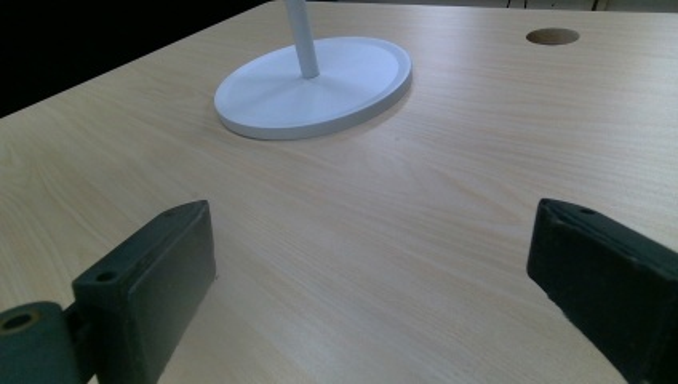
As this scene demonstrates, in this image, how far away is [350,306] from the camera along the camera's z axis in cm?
17.5

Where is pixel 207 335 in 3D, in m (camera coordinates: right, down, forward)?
(-0.067, 0.073, 0.175)

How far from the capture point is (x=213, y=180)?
274mm

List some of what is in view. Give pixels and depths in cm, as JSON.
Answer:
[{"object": "bench", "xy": [416, 208], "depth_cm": 21.6}]

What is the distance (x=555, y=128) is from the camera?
252 millimetres

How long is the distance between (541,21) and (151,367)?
0.486 metres

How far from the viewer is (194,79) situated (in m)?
0.444

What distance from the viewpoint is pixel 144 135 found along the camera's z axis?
1.154 feet

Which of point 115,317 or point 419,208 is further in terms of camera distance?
point 419,208

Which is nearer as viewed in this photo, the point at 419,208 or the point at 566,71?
the point at 419,208

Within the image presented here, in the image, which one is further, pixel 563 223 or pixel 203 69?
pixel 203 69

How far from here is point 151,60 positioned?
1.768 feet

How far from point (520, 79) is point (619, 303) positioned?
0.296 meters

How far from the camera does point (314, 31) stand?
20.14 inches

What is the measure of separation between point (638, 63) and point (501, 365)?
30.9cm

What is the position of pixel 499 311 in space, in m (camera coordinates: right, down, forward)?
(0.075, 0.056, 0.161)

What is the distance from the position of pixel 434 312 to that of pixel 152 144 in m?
0.299

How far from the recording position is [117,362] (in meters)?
0.059
